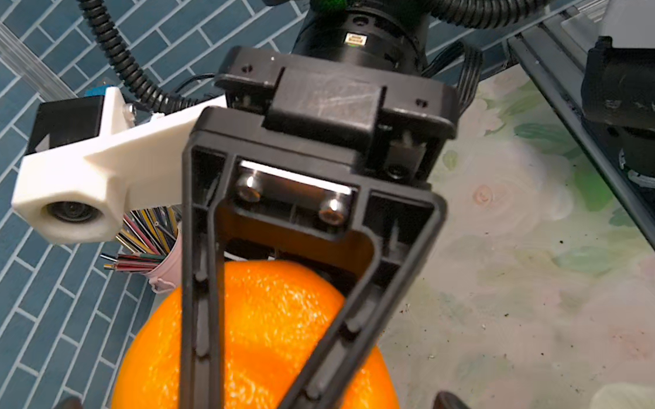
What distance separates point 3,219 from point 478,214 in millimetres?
689

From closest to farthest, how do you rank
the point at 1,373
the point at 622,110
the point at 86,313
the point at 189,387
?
the point at 189,387
the point at 622,110
the point at 1,373
the point at 86,313

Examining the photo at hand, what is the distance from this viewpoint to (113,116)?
133mm

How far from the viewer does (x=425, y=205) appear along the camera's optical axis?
0.10 metres

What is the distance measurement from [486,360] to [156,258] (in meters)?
0.46

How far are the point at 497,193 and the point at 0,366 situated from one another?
69.7 centimetres

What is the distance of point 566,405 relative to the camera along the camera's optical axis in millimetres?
372

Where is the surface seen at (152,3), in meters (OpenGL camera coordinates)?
(-0.290, 0.308, -0.592)

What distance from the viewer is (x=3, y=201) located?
55.0 cm

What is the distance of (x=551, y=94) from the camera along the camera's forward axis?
57.5 cm

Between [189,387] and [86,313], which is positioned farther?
[86,313]

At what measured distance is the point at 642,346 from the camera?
0.38m

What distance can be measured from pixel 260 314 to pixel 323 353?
20 millimetres

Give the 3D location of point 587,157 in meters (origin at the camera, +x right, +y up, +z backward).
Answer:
(0.285, 0.051, -0.504)

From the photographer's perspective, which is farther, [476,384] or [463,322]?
[463,322]

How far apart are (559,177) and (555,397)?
228 millimetres

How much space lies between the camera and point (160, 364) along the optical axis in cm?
9.2

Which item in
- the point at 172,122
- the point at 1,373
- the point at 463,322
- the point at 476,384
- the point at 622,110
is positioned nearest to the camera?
the point at 172,122

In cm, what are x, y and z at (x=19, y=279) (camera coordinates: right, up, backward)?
(-48.0, -11.1, -54.3)

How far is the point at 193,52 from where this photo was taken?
2.161 feet

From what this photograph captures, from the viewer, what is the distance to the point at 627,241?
43.0cm

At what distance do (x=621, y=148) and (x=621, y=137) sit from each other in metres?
0.06

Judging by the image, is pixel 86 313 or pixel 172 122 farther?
pixel 86 313
